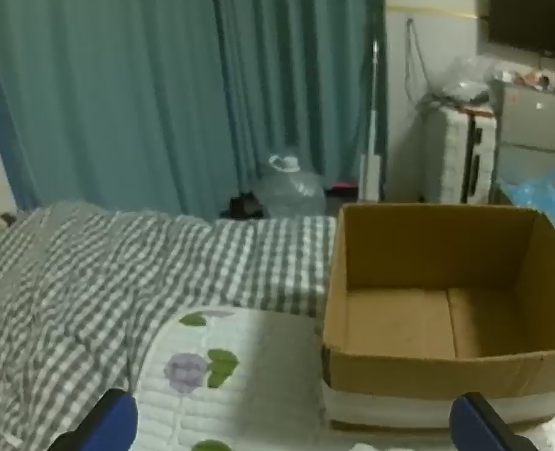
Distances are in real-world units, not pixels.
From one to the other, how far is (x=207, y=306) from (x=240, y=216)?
159.4 cm

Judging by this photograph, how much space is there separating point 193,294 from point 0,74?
0.734 meters

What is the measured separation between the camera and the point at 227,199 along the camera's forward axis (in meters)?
2.231

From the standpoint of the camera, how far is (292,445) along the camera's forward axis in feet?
0.903

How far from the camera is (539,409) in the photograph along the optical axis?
0.223m

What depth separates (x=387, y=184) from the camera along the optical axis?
2.219 meters

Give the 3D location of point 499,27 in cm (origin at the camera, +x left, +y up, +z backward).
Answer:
(-115.0, 112.5, -157.4)

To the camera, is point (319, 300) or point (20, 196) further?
point (20, 196)

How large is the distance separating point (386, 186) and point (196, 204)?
1128 millimetres

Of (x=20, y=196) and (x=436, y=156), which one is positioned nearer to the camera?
(x=20, y=196)

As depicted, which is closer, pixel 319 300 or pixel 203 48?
pixel 319 300

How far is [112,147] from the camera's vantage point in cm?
121.1

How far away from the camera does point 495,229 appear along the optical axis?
352mm

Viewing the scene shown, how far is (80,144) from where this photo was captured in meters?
1.054

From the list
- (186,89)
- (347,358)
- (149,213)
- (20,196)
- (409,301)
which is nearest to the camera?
(347,358)

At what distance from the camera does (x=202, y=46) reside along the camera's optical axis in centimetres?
181.9

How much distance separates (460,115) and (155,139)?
4.357ft

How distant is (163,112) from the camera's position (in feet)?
5.029

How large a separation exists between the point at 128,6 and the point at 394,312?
142.1 centimetres

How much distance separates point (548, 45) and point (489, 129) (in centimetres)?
76.6

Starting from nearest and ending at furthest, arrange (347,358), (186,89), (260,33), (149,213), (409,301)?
1. (347,358)
2. (409,301)
3. (149,213)
4. (186,89)
5. (260,33)

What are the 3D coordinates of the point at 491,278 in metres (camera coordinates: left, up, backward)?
(-0.245, -0.053, -0.382)

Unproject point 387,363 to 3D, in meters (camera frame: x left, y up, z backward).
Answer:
(-0.069, -0.085, -0.219)
